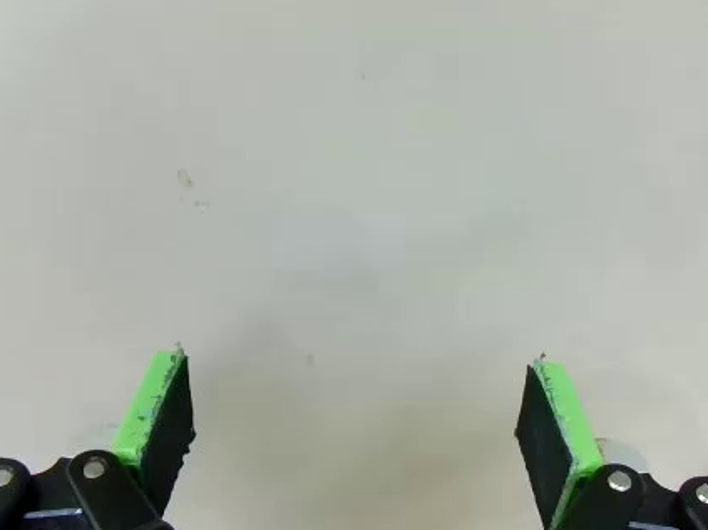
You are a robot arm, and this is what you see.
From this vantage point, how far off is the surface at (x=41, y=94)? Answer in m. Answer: 0.237
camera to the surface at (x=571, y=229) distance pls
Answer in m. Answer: 0.232
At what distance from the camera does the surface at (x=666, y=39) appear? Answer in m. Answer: 0.224
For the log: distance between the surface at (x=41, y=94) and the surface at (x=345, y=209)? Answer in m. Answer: 0.146
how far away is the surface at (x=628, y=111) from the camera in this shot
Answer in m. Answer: 0.227
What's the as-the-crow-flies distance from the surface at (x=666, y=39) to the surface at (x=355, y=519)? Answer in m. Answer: 0.241
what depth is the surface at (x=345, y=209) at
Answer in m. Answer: 0.237
